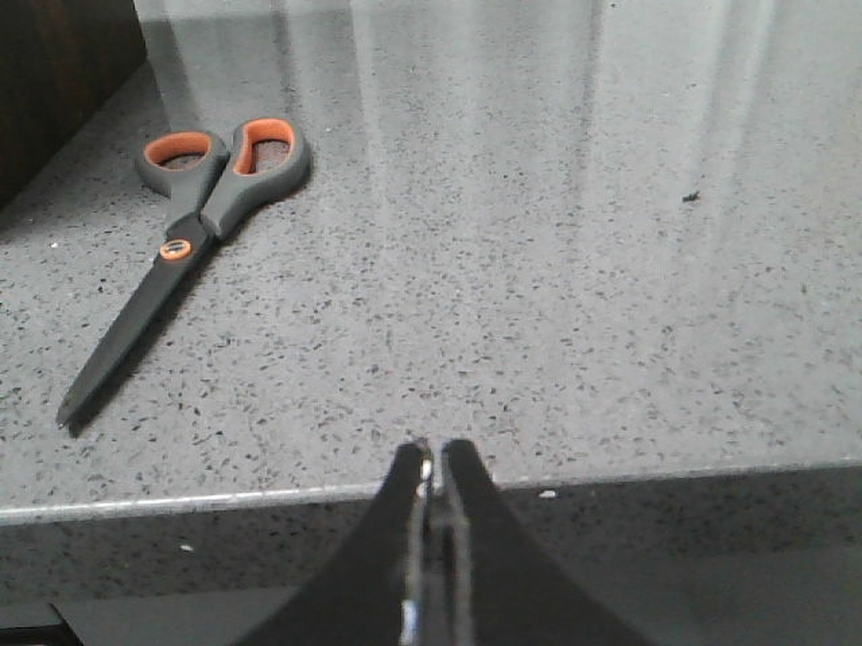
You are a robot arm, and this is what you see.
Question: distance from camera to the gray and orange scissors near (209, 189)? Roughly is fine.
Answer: Approximately 28 cm

